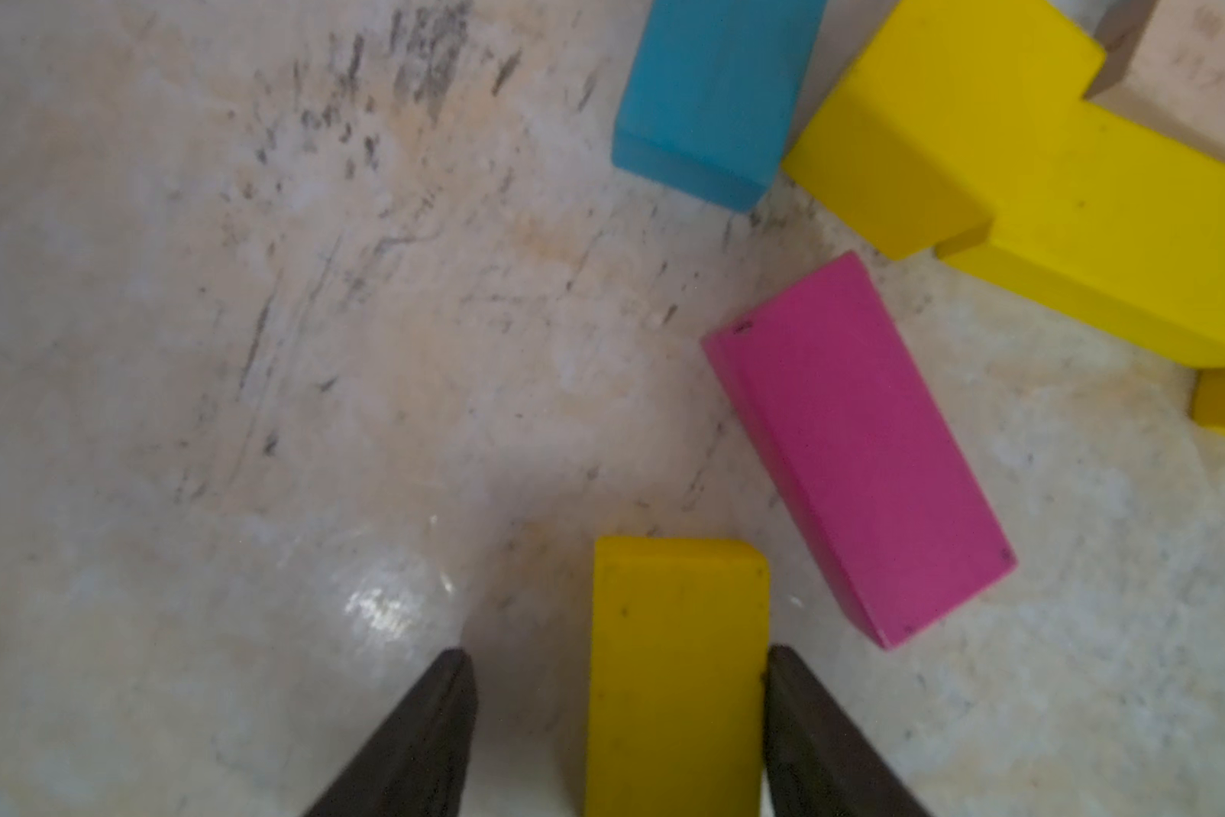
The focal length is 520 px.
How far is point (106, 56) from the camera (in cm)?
9.6
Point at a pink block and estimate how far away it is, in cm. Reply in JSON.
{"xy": [857, 447], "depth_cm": 8.7}
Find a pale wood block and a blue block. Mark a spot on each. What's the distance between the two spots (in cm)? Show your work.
Pale wood block: at (1224, 79), depth: about 9.5 cm
Blue block: at (724, 58), depth: about 8.8 cm
Gap in the image plane: about 9.4 cm
Depth gap = 9.5 - 8.8 = 0.7 cm
Straight-line distance = sqrt(gap in the image plane^2 + depth gap^2) = sqrt(9.4^2 + 0.7^2) = 9.4 cm
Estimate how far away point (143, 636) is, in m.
0.09
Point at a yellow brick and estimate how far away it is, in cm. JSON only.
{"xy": [674, 614], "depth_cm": 8.5}
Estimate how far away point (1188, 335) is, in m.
0.10
